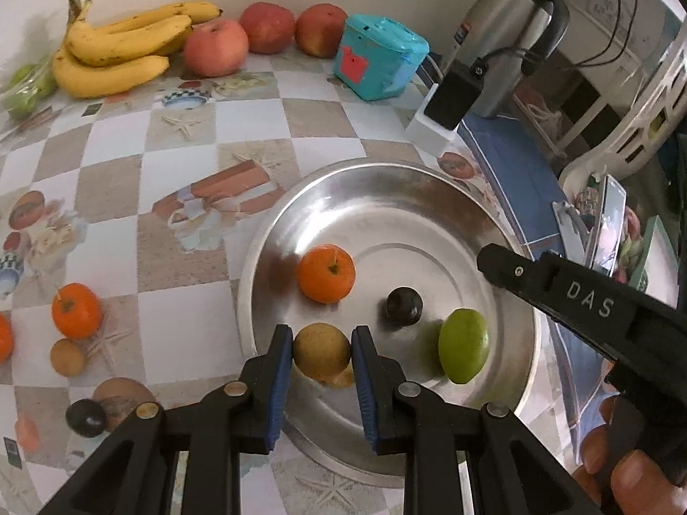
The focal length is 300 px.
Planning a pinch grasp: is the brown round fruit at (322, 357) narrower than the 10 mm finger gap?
No.

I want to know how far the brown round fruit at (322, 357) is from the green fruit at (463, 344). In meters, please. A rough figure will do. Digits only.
0.11

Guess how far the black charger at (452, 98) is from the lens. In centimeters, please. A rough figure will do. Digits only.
23

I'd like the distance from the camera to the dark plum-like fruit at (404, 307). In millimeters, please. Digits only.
184

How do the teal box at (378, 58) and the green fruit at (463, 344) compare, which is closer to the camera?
green fruit

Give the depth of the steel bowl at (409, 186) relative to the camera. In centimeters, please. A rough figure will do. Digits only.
23

